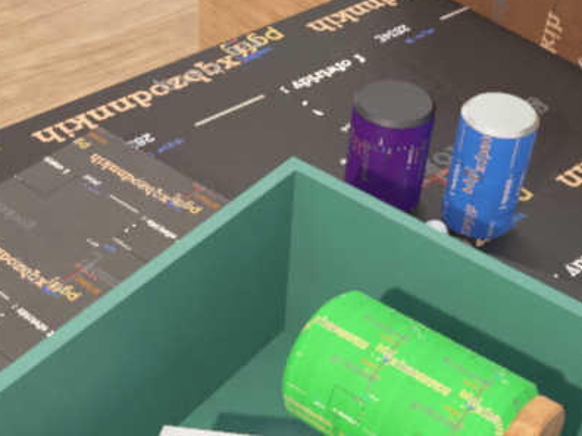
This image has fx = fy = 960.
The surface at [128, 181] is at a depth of 84.3 centimetres.
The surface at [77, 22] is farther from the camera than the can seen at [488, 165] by 164.4 centimetres.
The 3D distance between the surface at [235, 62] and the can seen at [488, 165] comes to 38.2 centimetres.
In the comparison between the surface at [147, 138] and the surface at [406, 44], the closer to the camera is the surface at [147, 138].
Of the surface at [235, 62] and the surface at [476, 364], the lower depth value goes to the surface at [476, 364].
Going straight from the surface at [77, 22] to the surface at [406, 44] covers 152.3 centimetres.
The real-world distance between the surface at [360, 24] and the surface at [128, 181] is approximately 46.0 centimetres.
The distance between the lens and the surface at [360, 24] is 118.6 centimetres.
